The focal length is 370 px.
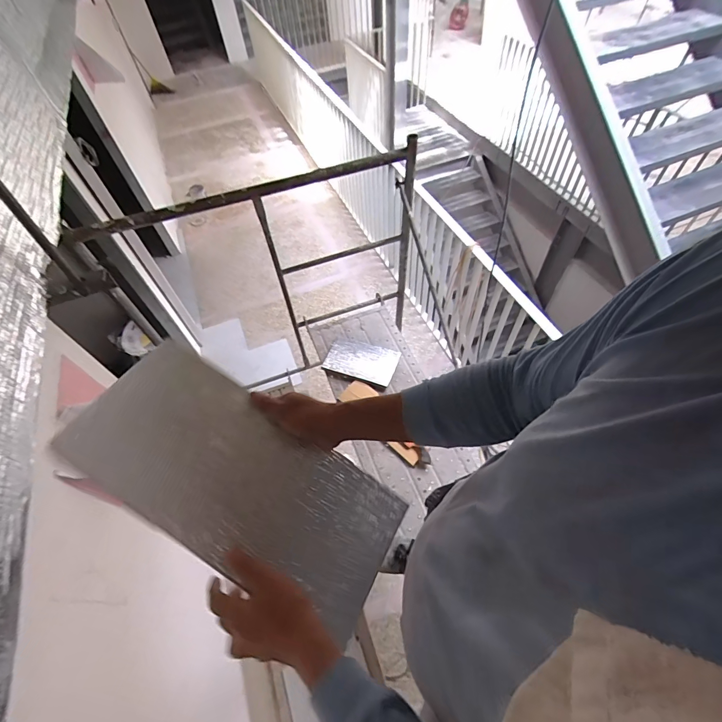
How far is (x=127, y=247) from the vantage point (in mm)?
2156

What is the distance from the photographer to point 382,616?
1.804 metres

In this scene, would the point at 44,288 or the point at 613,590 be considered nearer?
the point at 613,590

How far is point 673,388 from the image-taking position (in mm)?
196

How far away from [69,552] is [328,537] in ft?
2.648

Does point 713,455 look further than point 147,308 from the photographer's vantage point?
No

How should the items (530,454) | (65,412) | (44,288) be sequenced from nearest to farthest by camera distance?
(530,454) < (44,288) < (65,412)

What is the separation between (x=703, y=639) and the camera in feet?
0.504

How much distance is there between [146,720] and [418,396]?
1.345 metres

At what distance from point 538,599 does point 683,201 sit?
102.71 inches

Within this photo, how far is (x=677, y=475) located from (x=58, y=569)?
1.189m

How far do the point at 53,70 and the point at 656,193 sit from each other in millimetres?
2577

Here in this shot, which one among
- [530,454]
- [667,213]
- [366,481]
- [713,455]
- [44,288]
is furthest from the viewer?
[667,213]

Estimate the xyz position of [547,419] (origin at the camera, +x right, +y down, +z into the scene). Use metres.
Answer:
(0.135, 0.042, 0.271)

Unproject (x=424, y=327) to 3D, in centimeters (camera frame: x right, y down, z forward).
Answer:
(46.4, -24.4, 272.5)

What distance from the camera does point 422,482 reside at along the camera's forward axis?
1.366 metres

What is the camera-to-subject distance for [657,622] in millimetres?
176

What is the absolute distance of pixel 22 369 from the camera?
0.894ft

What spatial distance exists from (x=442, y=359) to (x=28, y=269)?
2412mm

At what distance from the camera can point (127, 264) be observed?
2128 mm

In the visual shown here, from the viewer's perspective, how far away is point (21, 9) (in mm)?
566

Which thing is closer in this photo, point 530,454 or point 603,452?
point 603,452

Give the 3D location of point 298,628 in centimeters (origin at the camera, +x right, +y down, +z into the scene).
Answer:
(-6.3, 27.1, 37.9)
